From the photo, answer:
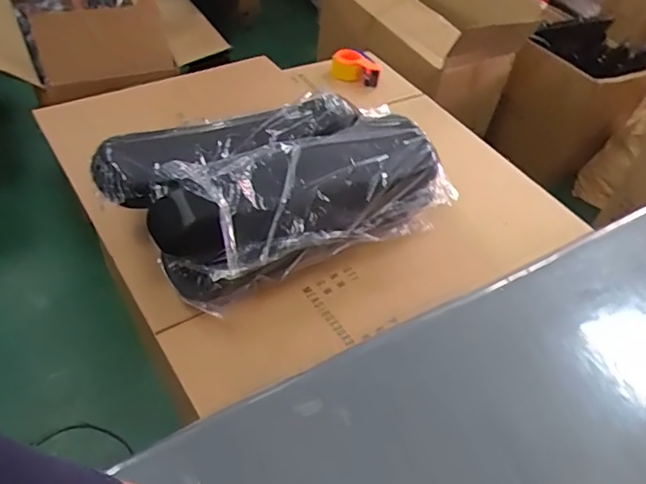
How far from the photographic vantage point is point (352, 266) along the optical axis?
1088 millimetres

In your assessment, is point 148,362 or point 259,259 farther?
point 148,362

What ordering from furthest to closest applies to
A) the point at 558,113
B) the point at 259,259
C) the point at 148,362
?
the point at 558,113 → the point at 148,362 → the point at 259,259

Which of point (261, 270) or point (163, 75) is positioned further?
point (163, 75)

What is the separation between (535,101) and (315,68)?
0.84 meters

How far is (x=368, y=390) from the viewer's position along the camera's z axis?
64.7 cm

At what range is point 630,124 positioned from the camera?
1991 mm

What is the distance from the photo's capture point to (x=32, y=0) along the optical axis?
1777mm

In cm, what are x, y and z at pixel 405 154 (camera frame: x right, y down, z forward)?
(16.5, -17.6, 106.0)

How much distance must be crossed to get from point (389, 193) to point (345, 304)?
0.24 m

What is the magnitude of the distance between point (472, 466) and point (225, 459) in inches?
11.16

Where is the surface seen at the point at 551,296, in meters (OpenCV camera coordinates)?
(0.335, 0.080, 0.776)

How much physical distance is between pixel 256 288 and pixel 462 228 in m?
0.53

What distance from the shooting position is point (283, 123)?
1117mm

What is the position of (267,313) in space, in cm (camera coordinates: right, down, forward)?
(-10.8, 13.8, 102.4)

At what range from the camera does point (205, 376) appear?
3.352 feet

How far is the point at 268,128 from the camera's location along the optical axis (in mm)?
1098

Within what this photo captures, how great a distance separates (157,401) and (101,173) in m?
0.69

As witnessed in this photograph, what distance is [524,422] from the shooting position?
2.096 ft

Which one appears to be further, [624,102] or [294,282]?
[624,102]

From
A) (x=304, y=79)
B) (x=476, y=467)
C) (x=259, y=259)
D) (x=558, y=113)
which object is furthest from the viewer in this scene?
(x=558, y=113)

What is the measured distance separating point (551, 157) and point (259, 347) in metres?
1.62

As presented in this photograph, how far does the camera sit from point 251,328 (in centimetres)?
102.8
